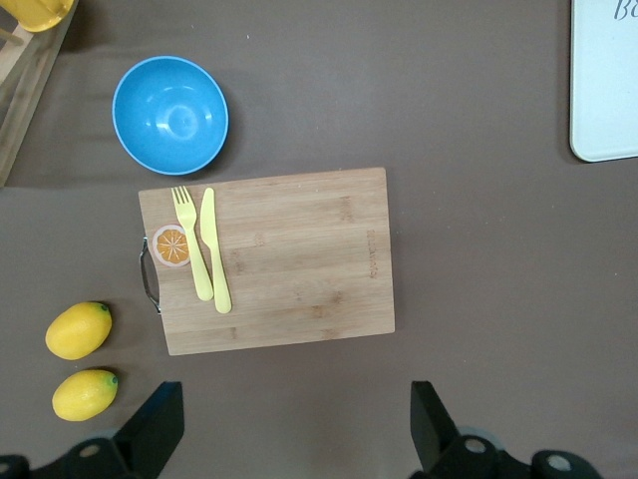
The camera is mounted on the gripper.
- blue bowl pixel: column 168, row 114
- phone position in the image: Phone not visible
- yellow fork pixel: column 191, row 244
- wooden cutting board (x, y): column 299, row 259
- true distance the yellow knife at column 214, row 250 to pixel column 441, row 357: 37.1 cm
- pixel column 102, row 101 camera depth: 49.4 cm
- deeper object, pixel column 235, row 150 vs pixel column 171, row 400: Pixel column 235, row 150
